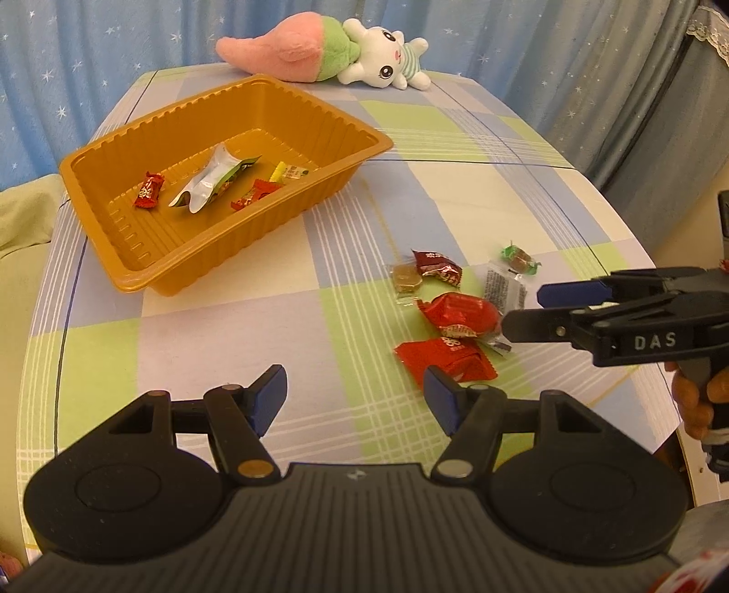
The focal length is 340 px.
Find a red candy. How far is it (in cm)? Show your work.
Position in the image: (459, 315)
Endpoints: (458, 293), (458, 337)
Span in pixels = 337 − 293 = 44 px
Real span ≈ 3.2 cm
Distance = focal length × real span ÷ span in pixels = 340 × 3.2 ÷ 44 = 24.7 cm
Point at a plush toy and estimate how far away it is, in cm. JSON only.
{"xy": [310, 46], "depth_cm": 42.4}
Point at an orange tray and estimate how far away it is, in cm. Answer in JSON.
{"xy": [140, 252], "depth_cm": 25.7}
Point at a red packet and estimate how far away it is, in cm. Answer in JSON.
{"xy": [148, 194], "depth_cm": 28.0}
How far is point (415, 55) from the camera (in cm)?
54.6
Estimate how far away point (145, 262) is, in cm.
25.3
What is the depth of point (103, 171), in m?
0.261
